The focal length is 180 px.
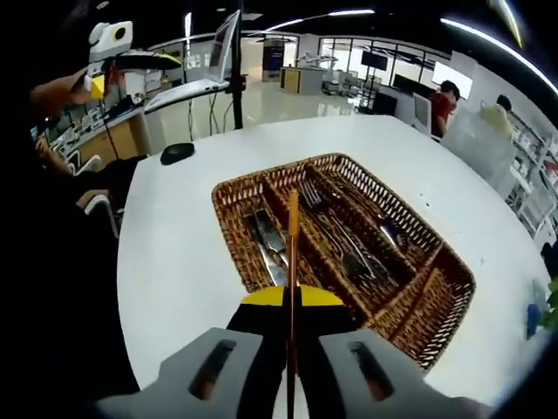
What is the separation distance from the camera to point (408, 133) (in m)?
0.65

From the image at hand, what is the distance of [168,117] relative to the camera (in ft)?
10.53

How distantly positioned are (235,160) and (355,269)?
0.34 m

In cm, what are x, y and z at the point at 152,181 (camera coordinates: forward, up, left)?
(34.5, 5.2, 32.2)

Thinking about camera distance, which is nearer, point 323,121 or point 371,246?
point 371,246

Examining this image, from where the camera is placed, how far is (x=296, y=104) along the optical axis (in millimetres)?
3668

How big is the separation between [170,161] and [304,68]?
504.9 cm

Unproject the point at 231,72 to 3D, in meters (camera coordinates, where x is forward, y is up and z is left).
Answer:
(0.549, 0.504, 0.219)

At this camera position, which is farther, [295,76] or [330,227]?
[295,76]

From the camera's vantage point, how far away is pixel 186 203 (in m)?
0.30

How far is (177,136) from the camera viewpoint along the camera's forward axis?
241.0 centimetres

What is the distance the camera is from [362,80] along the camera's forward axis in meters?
4.26

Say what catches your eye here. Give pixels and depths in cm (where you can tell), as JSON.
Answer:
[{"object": "black mouse", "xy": [177, 153], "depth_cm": 39.4}, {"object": "basket", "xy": [228, 225]}, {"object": "stand", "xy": [236, 94], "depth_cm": 60.4}, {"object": "thin orange-brown utensil", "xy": [293, 236]}]

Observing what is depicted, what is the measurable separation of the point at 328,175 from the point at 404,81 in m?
4.97

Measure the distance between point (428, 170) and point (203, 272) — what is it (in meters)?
0.61

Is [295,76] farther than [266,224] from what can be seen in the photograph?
Yes

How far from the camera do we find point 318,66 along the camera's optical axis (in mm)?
4208

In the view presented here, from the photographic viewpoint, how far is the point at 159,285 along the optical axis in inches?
7.38
